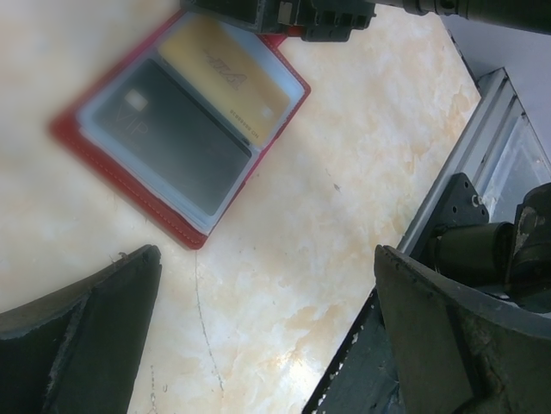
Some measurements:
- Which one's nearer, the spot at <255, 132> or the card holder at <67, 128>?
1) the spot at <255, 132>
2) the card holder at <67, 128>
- 2
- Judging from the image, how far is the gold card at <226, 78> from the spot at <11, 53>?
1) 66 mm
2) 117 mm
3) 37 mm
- 2
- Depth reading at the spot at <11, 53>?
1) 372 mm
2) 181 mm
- 2
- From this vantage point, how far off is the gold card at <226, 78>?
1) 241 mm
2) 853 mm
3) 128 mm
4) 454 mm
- 1
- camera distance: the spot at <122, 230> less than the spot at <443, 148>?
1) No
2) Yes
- 2
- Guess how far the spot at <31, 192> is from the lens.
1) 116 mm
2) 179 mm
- 2
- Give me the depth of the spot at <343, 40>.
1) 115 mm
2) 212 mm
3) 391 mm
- 2
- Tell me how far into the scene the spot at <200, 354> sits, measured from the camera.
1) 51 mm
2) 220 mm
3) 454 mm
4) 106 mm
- 2
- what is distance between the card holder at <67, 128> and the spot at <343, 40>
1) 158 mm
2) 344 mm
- 1
